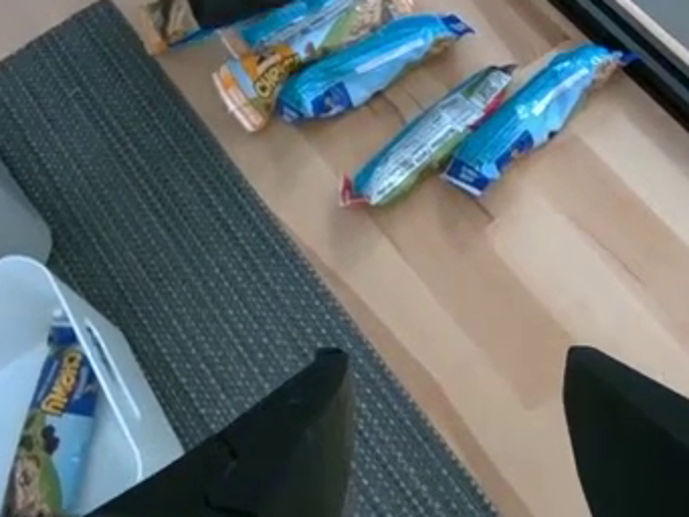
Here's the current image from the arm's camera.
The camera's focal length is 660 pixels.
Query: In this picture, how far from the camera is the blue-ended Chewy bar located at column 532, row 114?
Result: Approximately 378 mm.
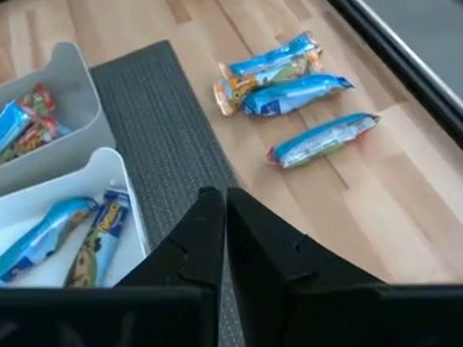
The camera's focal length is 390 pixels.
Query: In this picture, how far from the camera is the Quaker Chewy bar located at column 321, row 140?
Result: Approximately 408 mm.
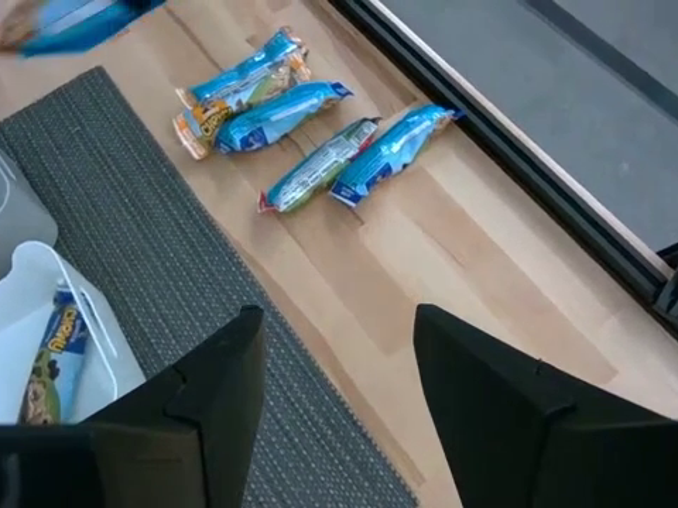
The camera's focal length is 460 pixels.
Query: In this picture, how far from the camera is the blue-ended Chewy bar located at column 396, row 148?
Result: Approximately 385 mm.
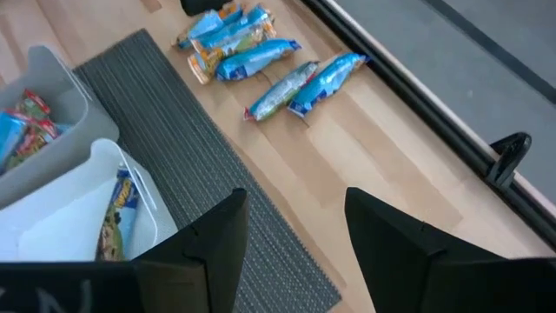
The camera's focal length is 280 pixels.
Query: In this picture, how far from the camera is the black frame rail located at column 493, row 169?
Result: Approximately 333 mm.
